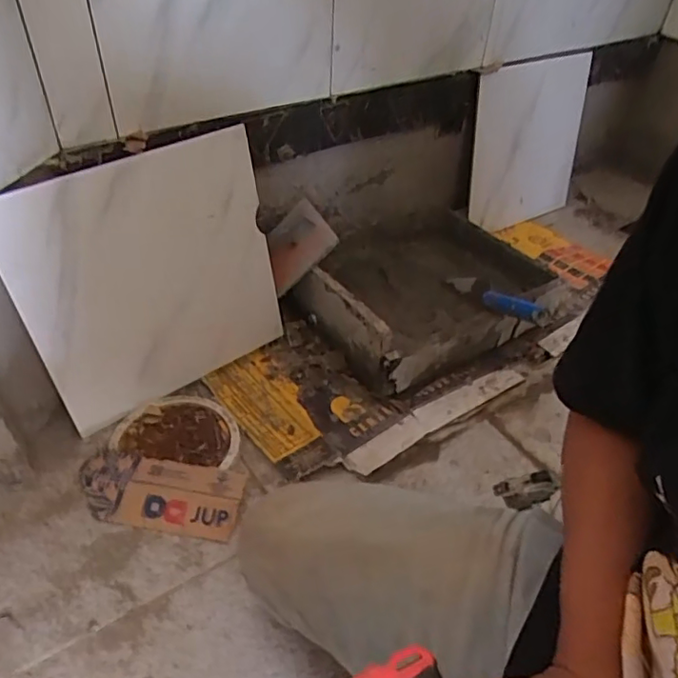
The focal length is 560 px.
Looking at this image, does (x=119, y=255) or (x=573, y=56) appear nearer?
(x=119, y=255)

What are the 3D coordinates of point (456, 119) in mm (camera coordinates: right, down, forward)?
(263, -492, 1249)

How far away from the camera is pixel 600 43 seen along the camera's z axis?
52.32 inches

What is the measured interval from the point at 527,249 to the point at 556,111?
1.120 ft

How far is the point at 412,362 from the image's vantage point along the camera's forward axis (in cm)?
94.3

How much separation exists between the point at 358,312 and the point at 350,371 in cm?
12.4

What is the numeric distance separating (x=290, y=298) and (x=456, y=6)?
0.63m

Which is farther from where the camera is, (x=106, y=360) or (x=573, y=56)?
(x=573, y=56)

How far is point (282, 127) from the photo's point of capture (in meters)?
0.98

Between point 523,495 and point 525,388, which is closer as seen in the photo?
point 523,495

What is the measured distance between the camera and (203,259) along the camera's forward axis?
90.6 cm

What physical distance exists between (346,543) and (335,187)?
2.727 ft

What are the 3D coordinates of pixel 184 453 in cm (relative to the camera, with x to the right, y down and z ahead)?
(-24.1, 17.9, 86.7)

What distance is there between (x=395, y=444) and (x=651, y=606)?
23.68 inches

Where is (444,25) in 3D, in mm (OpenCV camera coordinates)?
(199, -593, 1050)

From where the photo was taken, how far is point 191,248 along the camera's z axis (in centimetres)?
88.5

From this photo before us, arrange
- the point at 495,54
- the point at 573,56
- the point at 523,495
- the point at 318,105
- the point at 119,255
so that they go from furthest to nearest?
the point at 573,56 → the point at 495,54 → the point at 318,105 → the point at 119,255 → the point at 523,495

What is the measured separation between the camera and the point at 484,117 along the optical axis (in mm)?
1214

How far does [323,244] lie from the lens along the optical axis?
1.00 m

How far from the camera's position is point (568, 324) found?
1.16 metres

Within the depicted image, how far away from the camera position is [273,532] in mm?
605

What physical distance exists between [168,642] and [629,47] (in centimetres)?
162.1

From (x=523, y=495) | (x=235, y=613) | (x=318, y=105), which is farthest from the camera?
(x=318, y=105)
